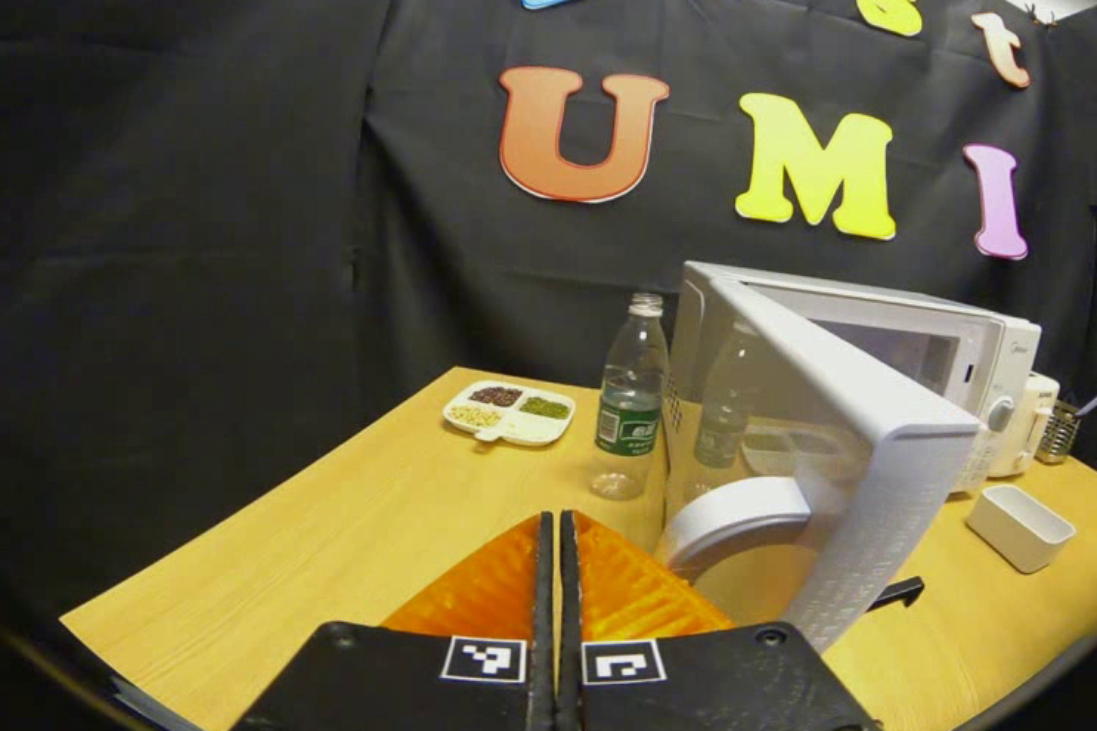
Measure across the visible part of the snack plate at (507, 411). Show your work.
True span ≈ 14.9 cm
Edges: (448, 403), (567, 427)
Span in the image = sqrt((567 - 448)^2 + (427 - 403)^2) = 121 px
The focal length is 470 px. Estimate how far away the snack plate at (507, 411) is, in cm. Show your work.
Depth = focal length * true span / span in the image = 470 * 14.9 / 121 = 57.9 cm
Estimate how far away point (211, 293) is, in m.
0.53
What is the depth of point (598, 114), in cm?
77.2
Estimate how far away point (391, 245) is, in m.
0.80
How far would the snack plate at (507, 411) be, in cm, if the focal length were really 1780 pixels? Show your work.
Depth = focal length * true span / span in the image = 1780 * 14.9 / 121 = 219.2 cm
